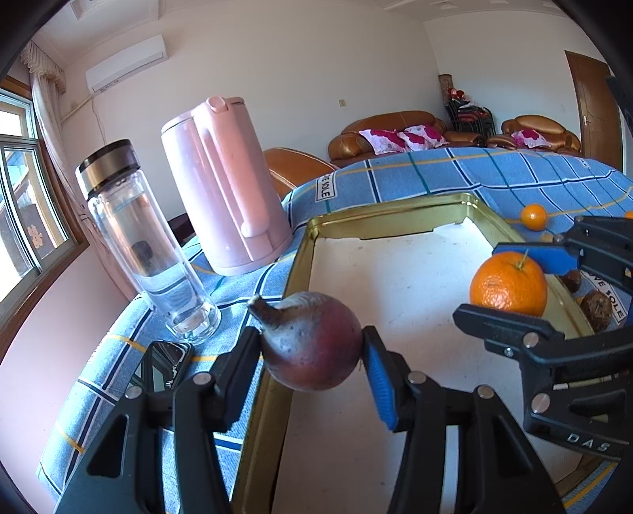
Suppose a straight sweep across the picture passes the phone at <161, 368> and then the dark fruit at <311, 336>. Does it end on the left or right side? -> Right.
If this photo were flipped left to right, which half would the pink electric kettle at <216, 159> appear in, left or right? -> Right.
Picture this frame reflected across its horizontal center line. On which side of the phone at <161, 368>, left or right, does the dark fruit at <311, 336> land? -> Right.
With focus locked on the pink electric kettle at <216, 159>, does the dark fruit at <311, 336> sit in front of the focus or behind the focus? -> In front of the focus.
